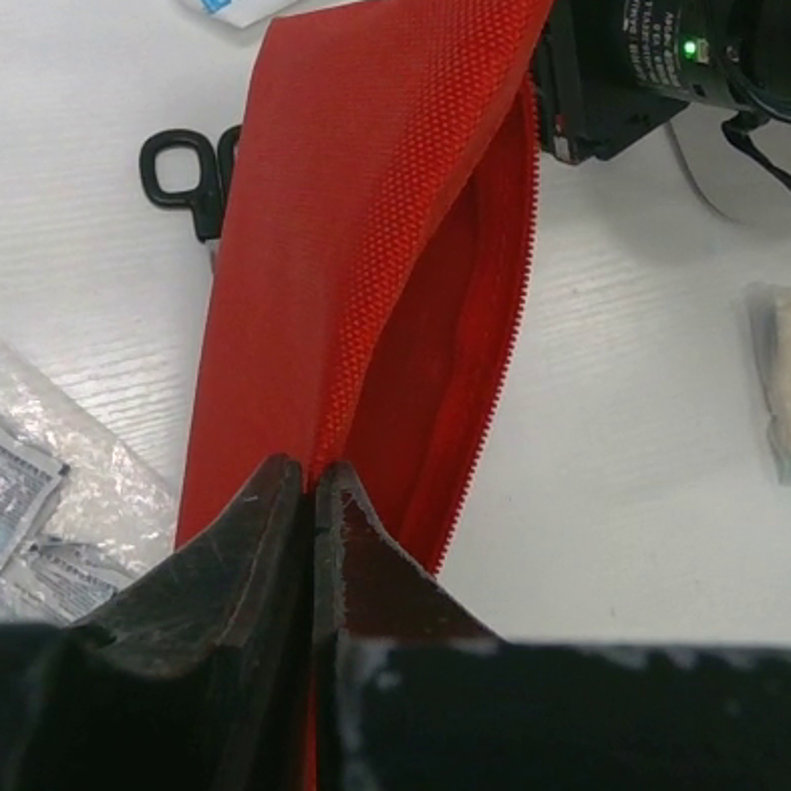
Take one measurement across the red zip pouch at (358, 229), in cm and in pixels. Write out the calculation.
Physical span ≈ 5.9 cm
Edges: (227, 209), (529, 257)
Apparent span = sqrt((529 - 227)^2 + (257 - 209)^2) = 306 px
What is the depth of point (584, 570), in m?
0.37
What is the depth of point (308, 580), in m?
0.10
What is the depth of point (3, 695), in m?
0.03
